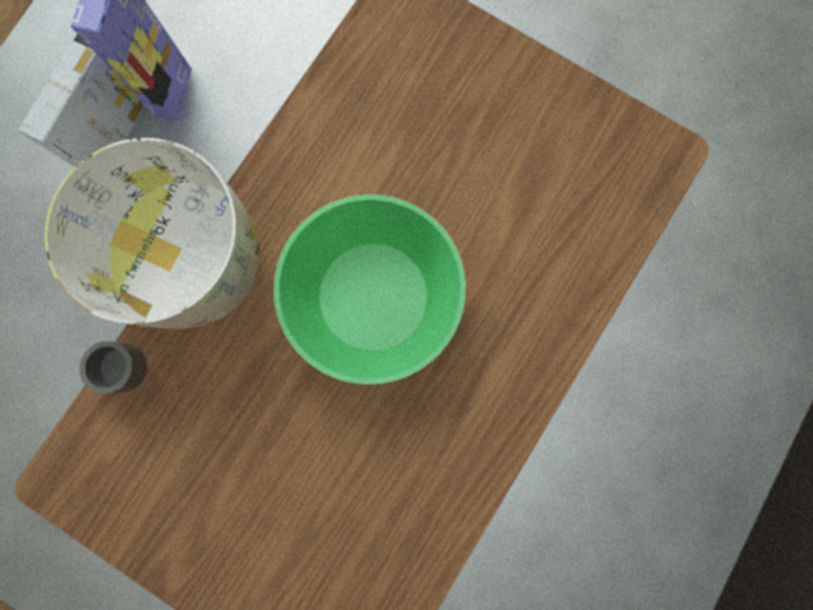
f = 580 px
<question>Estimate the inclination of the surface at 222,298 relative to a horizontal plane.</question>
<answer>88°</answer>
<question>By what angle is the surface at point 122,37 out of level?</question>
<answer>90°</answer>
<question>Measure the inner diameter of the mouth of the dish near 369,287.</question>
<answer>0.11 m</answer>
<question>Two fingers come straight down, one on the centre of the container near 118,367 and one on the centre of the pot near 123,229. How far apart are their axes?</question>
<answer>0.09 m</answer>
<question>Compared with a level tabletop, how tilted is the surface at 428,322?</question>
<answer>62°</answer>
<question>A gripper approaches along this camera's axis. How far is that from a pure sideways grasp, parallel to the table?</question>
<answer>82°</answer>
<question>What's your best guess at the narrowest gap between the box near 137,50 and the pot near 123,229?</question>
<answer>0.04 m</answer>
